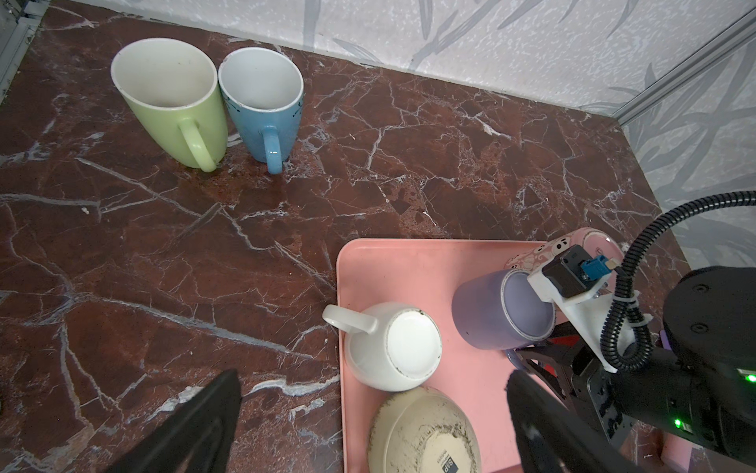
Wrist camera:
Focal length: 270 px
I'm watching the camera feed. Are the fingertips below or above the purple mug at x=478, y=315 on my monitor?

below

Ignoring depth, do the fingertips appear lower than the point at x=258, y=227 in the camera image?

yes

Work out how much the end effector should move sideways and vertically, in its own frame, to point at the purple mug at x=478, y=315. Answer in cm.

12.1 right; 13.2 down

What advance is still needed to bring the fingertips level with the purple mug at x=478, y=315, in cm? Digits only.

17.6

